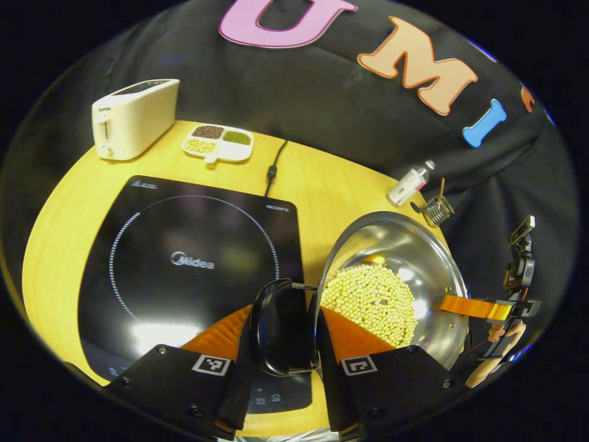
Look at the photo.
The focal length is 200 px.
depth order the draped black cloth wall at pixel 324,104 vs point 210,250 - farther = the draped black cloth wall at pixel 324,104
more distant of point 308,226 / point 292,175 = point 292,175
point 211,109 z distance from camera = 15.9 inches
